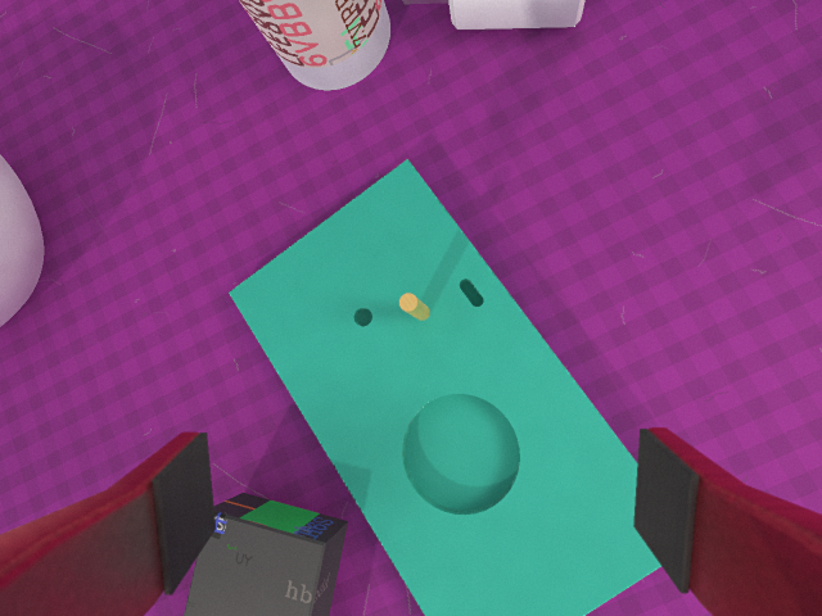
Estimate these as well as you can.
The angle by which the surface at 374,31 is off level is 89 degrees.
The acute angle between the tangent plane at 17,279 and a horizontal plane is 63 degrees.
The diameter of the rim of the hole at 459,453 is 0.04 meters.
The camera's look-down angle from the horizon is 77 degrees.
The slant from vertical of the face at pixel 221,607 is 90 degrees.
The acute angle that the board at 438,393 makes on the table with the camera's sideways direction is 55 degrees.
